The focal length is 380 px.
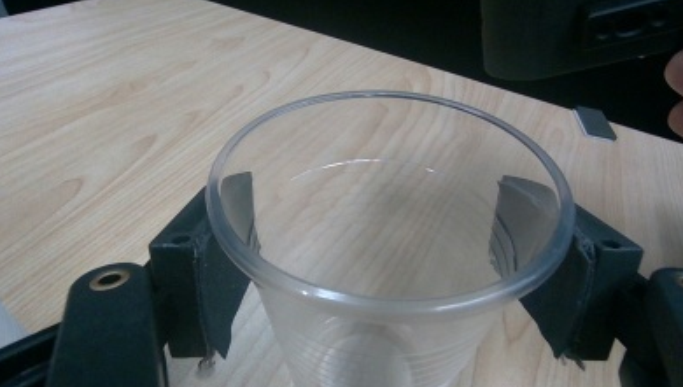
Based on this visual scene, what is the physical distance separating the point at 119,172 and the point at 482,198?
0.19 meters

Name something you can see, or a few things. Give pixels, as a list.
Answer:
- single clear plastic cup (363, 347)

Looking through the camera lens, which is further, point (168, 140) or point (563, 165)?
point (563, 165)

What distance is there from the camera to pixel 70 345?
5.3 cm

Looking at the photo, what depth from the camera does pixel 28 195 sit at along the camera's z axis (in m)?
0.19

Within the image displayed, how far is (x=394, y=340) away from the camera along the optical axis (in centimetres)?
6.4

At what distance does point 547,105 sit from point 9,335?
0.36 meters

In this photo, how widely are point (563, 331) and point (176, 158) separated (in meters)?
0.21

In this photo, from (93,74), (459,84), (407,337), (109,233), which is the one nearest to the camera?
(407,337)

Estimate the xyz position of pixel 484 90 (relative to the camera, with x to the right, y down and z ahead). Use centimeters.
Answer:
(12.5, -9.0, 33.1)

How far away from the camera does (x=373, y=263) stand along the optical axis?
14.6cm

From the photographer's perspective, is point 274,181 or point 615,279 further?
point 274,181

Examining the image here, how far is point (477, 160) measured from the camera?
99 millimetres

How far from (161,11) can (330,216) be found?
382 mm

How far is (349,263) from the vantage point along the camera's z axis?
144 mm

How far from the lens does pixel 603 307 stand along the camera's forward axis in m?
0.07

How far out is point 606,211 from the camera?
22.5cm

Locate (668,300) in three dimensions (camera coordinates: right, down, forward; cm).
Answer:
(5.0, 1.6, 5.8)
